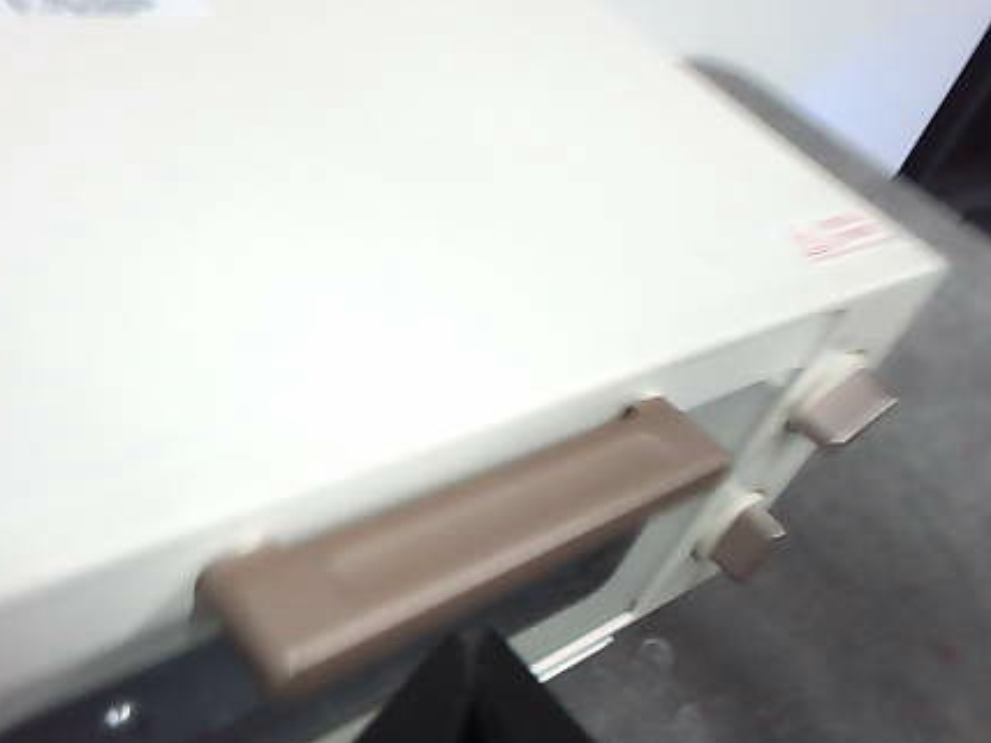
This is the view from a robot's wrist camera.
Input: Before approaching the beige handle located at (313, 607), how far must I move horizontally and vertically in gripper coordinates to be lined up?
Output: 3.1 centimeters left, 3.5 centimeters down
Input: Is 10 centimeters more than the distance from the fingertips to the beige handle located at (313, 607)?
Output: yes
